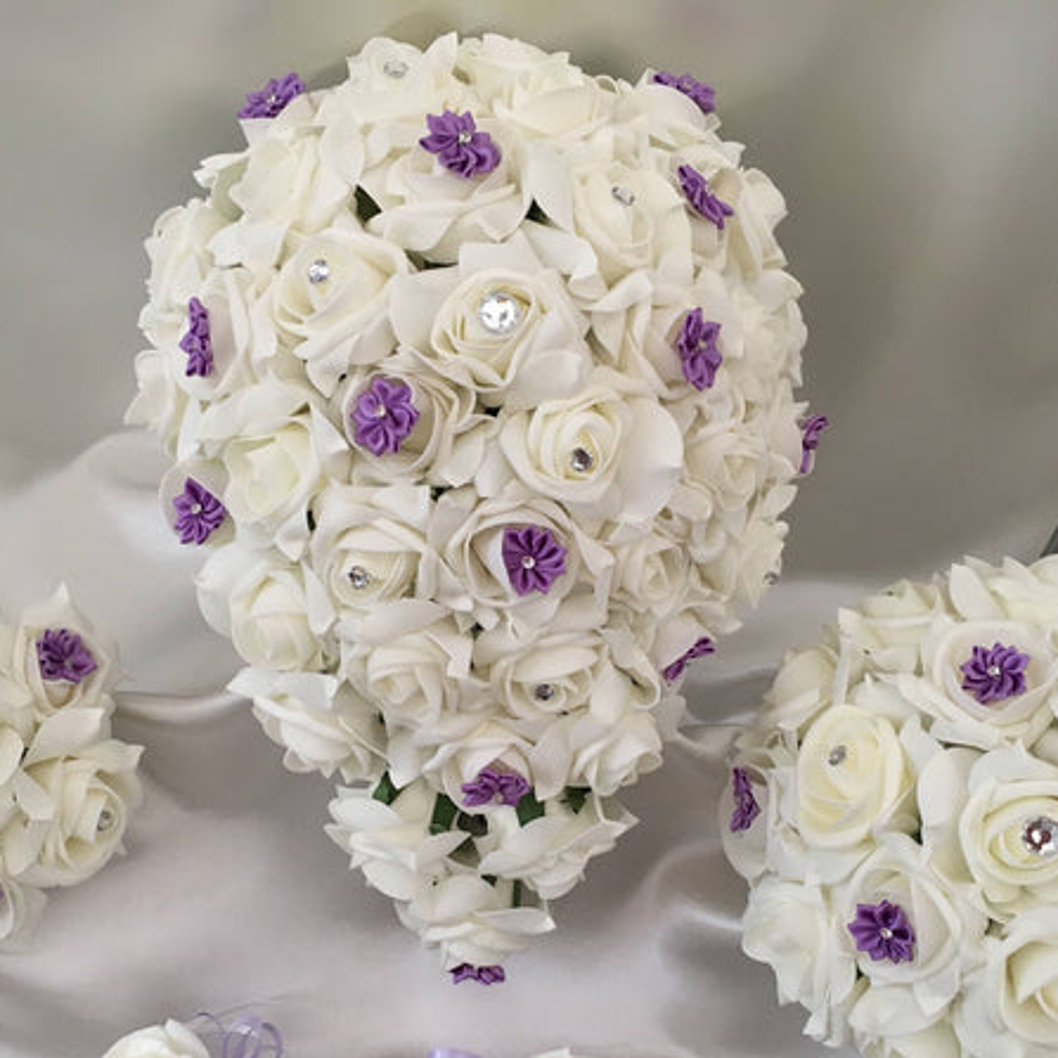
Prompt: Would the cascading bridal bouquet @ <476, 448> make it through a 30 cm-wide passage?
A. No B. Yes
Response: B.

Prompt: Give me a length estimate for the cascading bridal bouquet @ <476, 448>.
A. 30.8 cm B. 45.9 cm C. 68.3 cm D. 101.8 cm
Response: A.

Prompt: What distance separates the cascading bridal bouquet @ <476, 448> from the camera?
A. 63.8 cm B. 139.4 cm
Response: A.

